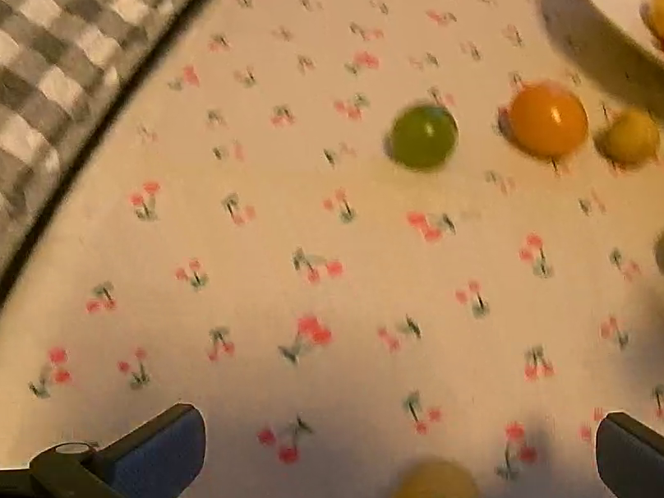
Operator: Does the green fruit located at (424,136) span more than 6 centimeters in width?
Robot: no
Operator: Toward the cherry-print cloth located at (338,286) in the image: is the green fruit located at (424,136) moved up or down?
Robot: down
